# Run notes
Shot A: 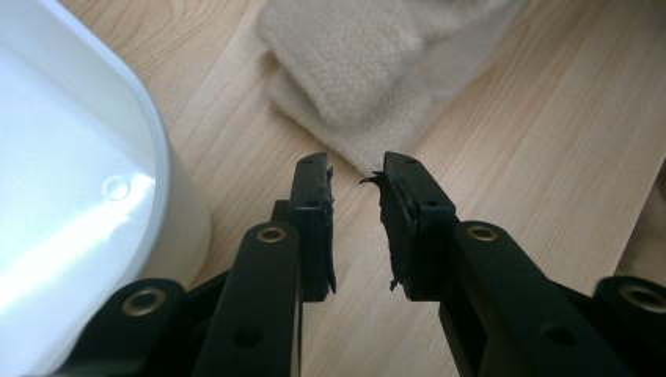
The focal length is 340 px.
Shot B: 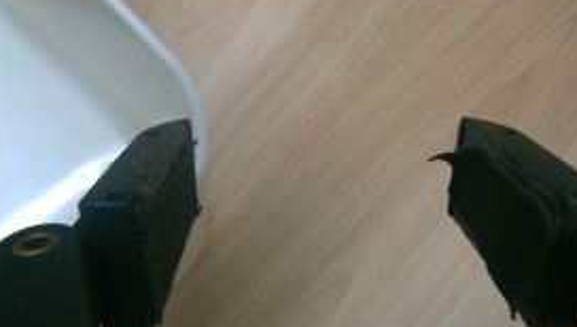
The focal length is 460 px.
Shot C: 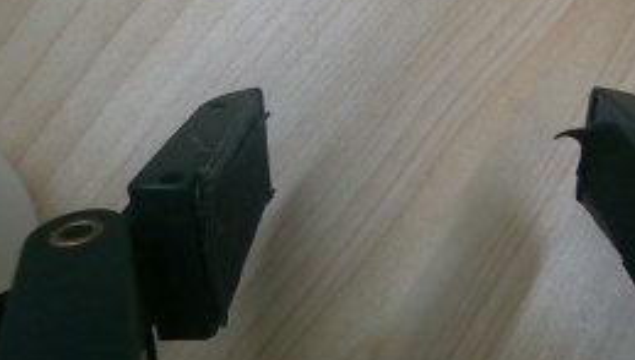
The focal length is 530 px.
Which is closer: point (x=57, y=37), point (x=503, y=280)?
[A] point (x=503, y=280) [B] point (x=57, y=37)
[A] point (x=503, y=280)
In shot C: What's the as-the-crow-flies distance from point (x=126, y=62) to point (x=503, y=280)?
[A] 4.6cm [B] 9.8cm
[B] 9.8cm
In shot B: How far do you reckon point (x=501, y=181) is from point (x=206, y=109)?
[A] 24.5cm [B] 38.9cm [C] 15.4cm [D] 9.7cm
[C] 15.4cm
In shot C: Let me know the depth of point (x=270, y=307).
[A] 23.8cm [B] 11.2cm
[B] 11.2cm
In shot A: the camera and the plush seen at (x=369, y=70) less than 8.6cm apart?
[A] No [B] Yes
[A] No
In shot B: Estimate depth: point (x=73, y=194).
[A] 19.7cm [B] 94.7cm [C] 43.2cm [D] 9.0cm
[A] 19.7cm
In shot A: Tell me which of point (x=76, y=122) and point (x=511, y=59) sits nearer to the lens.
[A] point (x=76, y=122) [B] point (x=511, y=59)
[A] point (x=76, y=122)
